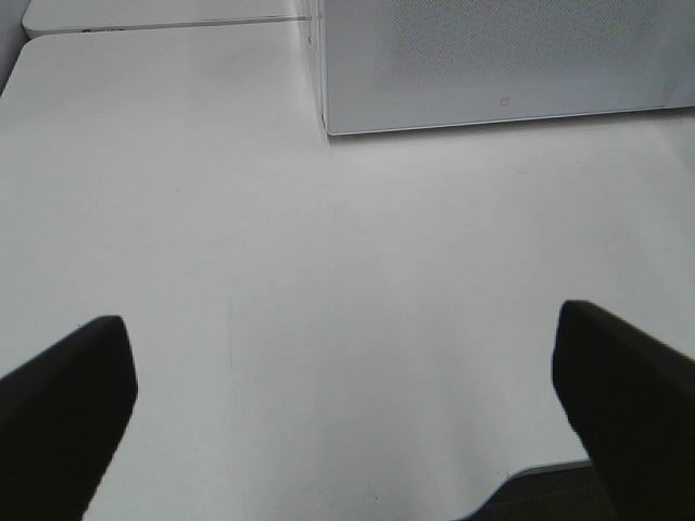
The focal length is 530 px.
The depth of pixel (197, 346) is 39cm.
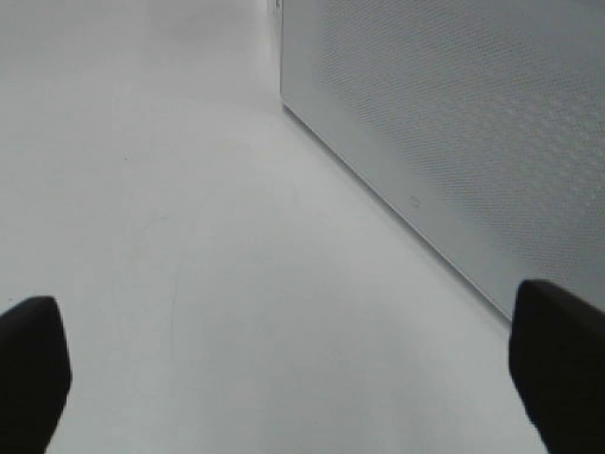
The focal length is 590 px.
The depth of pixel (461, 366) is 39cm.
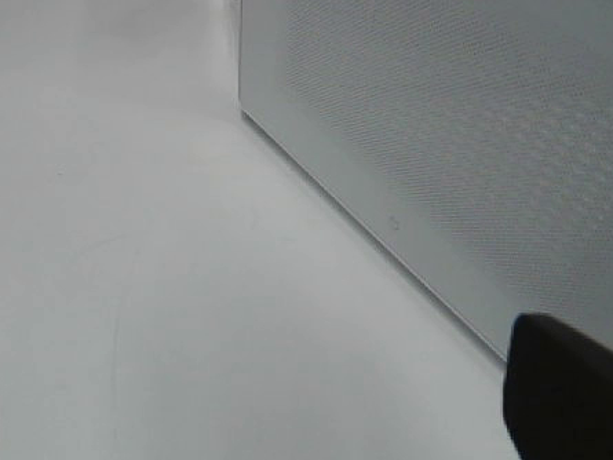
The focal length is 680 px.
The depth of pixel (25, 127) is 52cm.
